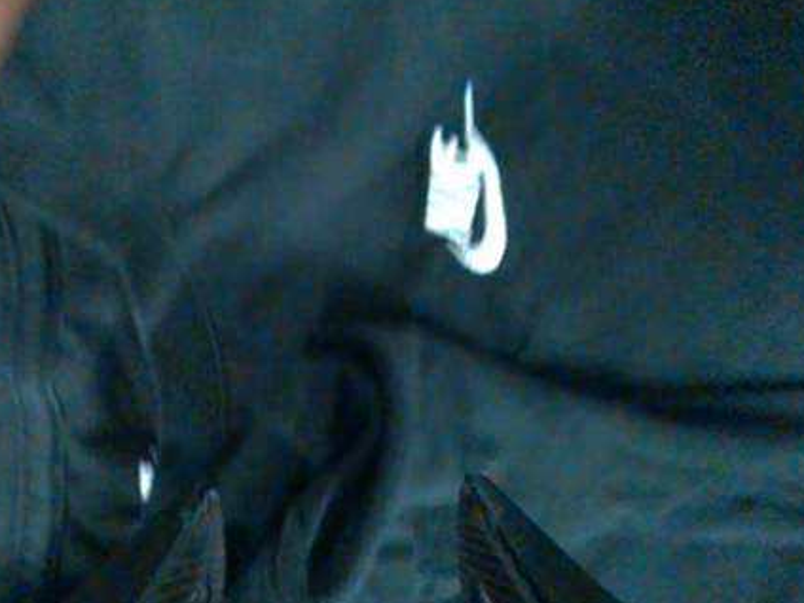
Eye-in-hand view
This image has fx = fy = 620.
- What's the move from fingertips to the white printed logo located at x=463, y=182, per gripper axis in m? Return JSON. Count right and down and forward as positive.
- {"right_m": 0.03, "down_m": -0.02, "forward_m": 0.10}
- What's the lateral misalignment of the black fabric located at x=681, y=376 relative to the jaws in m? Return JSON. Positive means right.
- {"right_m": 0.10}
- How far ahead along the tool axis is the black fabric located at x=681, y=376 from the TCP in m? Return JSON.
- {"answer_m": 0.08}
